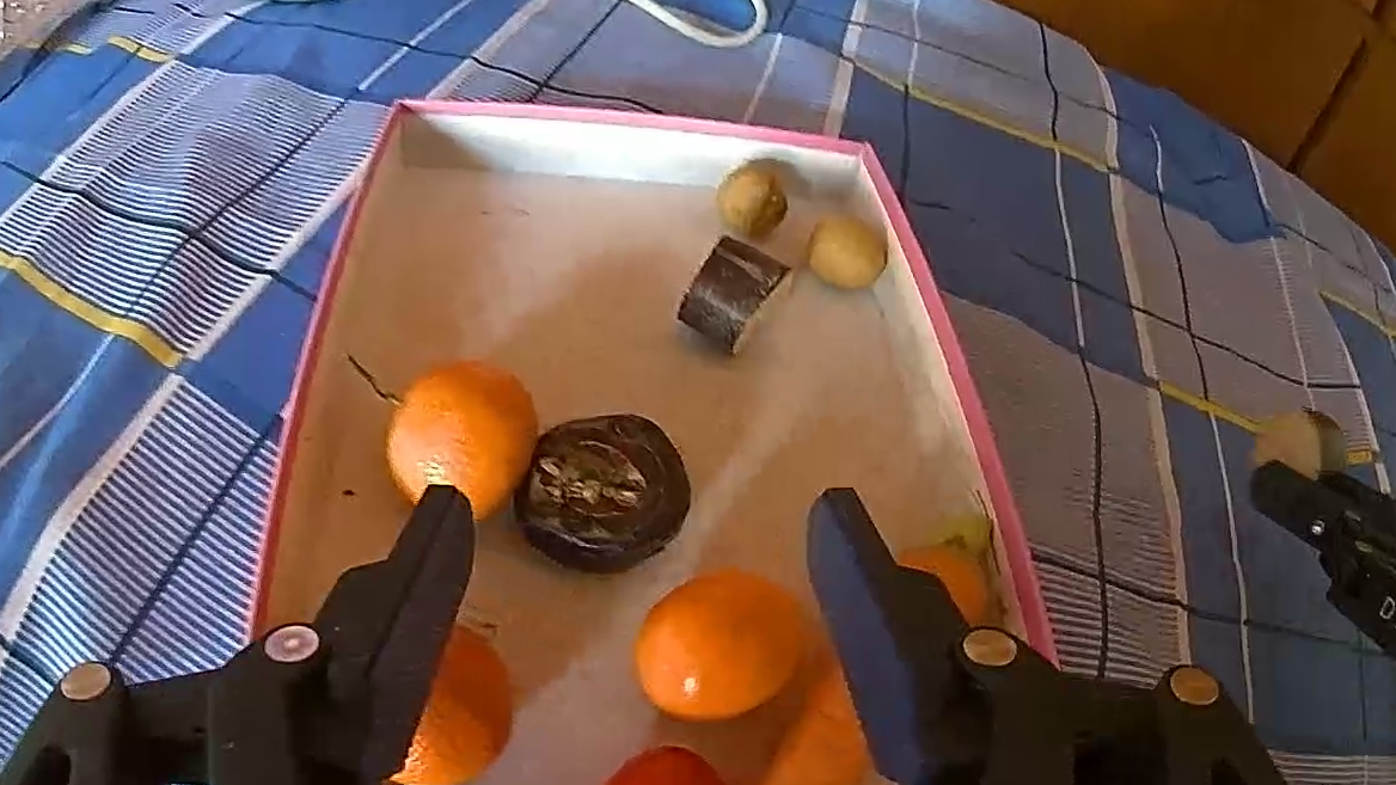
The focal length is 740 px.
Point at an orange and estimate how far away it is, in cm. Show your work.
Location: (466, 421)
Opposite edges: (391, 419), (532, 454)
Apparent size = sqrt((532 - 391)**2 + (454 - 419)**2) = 145 px
Actual size ~ 3.5 cm
Distance = focal length * actual size / apparent size = 740 * 3.5 / 145 = 17.9 cm
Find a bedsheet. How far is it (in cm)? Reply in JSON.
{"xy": [68, 490], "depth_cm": 16.5}
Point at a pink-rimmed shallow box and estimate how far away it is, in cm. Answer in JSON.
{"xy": [539, 243], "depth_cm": 25.5}
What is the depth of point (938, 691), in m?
0.068
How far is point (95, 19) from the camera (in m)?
0.365
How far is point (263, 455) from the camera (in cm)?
19.3
